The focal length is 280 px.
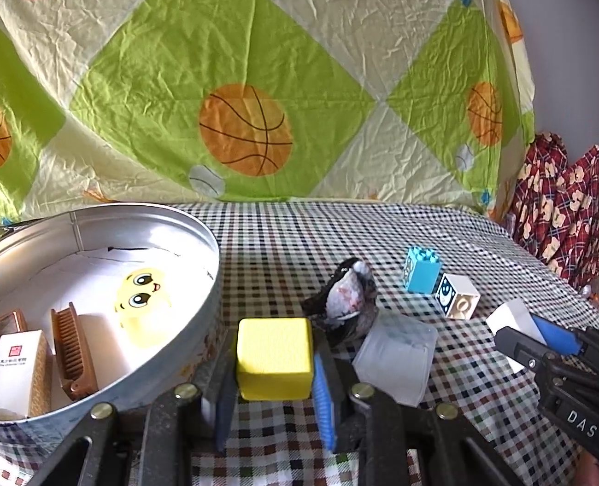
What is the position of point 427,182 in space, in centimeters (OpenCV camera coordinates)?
(28.3, -13.6, 56.6)

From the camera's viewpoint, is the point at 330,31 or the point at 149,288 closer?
the point at 149,288

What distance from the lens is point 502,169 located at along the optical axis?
62.3 centimetres

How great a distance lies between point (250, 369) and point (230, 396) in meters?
0.013

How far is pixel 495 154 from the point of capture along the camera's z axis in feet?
1.822

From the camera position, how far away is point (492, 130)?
532mm

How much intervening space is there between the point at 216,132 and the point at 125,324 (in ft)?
1.146

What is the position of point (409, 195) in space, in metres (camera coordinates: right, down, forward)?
(0.240, -0.105, 0.574)

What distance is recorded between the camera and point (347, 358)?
195mm

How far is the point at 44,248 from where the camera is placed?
0.224 m

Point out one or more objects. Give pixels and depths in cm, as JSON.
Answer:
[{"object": "yellow cube", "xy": [274, 357], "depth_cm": 9.6}, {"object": "checked desk", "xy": [282, 247], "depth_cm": 35.7}, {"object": "round tin", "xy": [172, 247], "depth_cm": 27.2}]

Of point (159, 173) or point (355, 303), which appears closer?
point (355, 303)

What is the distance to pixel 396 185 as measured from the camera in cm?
56.0

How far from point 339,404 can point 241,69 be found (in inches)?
17.94

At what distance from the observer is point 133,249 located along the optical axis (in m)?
0.281

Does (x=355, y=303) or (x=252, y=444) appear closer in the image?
(x=252, y=444)

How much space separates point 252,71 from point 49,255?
15.31 inches

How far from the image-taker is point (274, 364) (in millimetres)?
95
